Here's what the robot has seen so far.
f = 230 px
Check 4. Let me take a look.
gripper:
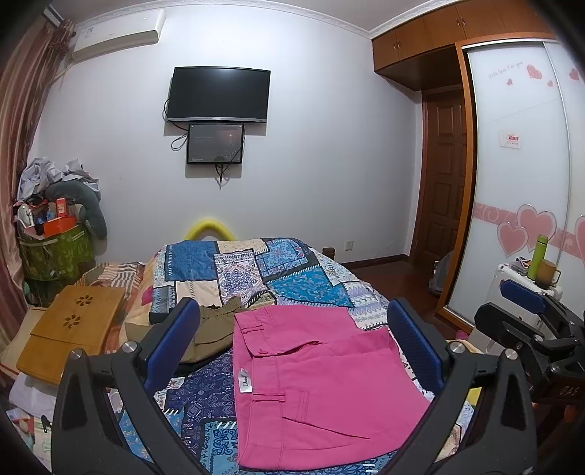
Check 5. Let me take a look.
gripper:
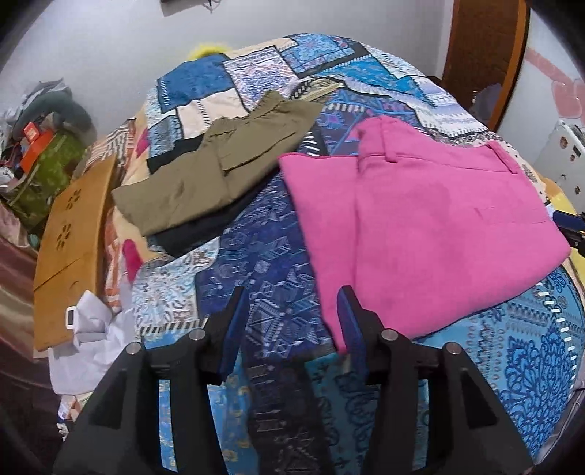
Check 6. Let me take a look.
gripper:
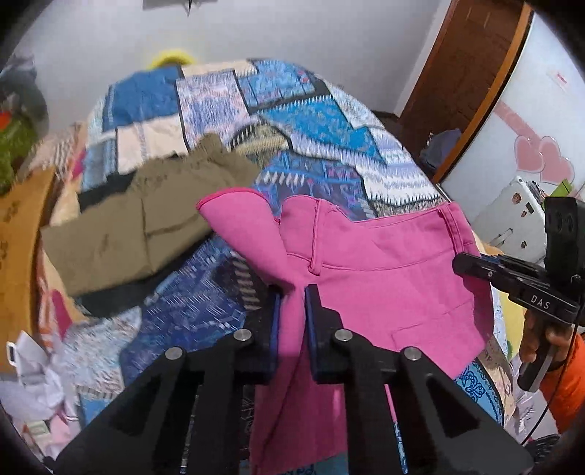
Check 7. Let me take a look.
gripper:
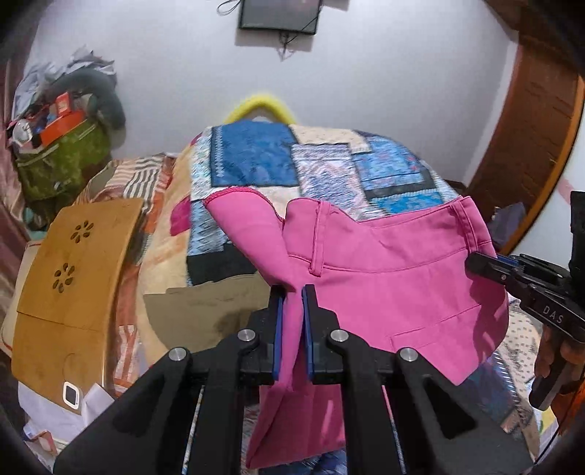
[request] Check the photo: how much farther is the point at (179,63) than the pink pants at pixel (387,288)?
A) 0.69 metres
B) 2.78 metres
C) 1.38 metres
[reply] A
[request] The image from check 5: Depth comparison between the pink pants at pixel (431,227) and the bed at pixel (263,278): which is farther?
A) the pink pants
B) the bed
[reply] B
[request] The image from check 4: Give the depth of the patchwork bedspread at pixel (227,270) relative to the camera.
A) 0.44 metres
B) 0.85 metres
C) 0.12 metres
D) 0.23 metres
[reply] B
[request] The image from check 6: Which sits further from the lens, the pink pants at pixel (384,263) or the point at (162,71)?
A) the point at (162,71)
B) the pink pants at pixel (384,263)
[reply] A
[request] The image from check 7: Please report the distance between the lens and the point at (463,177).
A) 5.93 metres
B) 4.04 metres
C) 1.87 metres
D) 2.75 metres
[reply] C
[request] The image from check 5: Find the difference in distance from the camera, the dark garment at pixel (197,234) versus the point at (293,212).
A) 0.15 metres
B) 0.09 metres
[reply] B
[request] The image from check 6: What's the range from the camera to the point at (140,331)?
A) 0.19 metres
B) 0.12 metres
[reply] A
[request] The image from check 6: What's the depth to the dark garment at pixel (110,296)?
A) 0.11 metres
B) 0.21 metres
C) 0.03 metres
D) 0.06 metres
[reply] B
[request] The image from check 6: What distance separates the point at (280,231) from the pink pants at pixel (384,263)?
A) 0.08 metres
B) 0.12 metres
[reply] A
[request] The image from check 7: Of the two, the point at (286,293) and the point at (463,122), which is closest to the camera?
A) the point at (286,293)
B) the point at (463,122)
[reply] A
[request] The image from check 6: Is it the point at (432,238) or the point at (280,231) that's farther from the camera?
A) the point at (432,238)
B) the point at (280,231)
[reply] A
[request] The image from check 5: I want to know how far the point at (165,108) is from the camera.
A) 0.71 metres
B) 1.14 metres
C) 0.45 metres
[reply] C
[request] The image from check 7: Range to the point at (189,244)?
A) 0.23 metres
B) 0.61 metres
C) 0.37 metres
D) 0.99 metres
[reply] C
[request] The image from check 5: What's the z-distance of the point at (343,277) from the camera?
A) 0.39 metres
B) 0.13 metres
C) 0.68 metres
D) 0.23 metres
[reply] B
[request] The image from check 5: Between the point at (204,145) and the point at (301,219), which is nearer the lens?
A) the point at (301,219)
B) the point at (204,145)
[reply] A
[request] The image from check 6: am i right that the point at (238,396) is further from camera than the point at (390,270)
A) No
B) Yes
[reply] A
